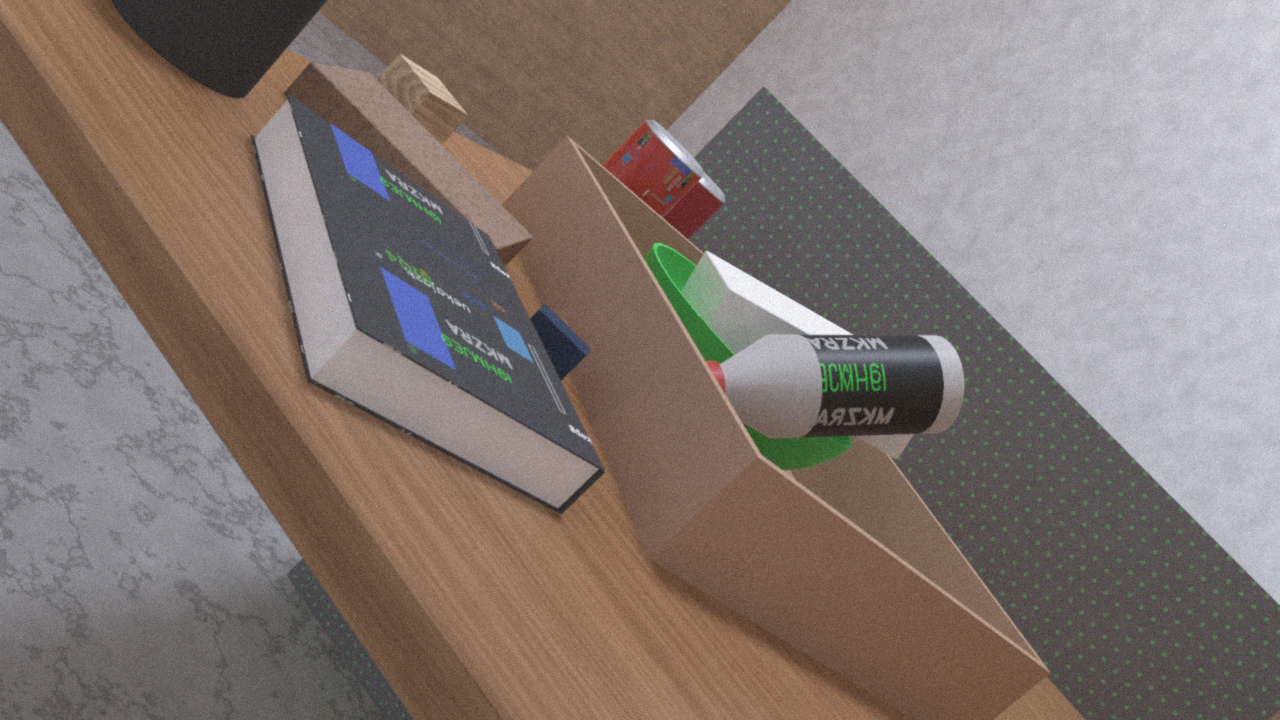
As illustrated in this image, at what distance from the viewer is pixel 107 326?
64.14 inches

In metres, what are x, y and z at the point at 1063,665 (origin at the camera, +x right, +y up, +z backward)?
(0.420, -0.303, -1.171)

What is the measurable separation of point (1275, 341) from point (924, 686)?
253.4 cm

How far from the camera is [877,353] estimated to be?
27.49 inches

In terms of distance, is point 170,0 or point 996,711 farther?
point 996,711

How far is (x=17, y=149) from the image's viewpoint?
1.80 m

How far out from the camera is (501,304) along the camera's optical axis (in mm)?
601

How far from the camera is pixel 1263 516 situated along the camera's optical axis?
2.67 meters

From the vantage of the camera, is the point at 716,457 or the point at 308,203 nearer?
the point at 308,203

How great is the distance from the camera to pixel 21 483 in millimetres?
1276

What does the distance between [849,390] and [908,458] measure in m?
0.59

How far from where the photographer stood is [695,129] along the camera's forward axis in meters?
4.71

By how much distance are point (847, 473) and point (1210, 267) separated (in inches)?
98.11

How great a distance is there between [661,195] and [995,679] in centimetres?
44.6

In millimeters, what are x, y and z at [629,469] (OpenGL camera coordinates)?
(-6, -58, -627)

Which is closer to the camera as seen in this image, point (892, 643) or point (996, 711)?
point (892, 643)

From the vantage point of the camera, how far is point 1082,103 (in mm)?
3523
